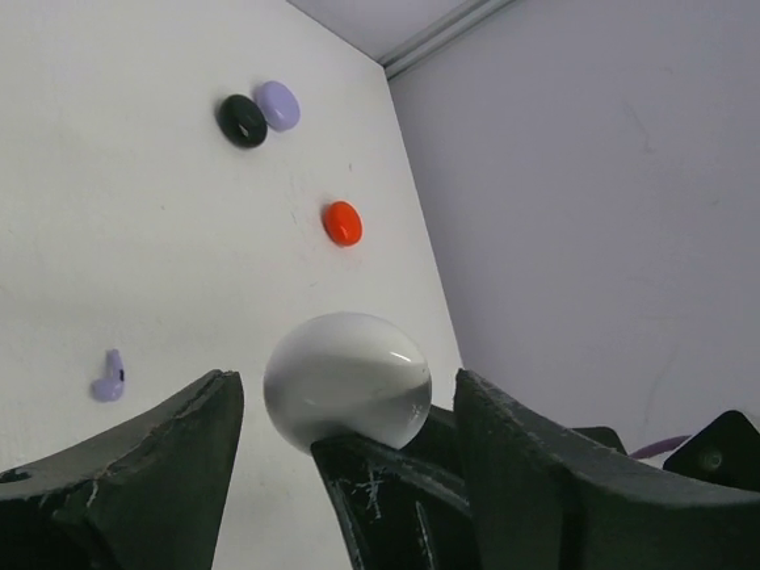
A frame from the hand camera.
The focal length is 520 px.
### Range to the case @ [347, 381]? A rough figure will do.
Approximately 14 cm.

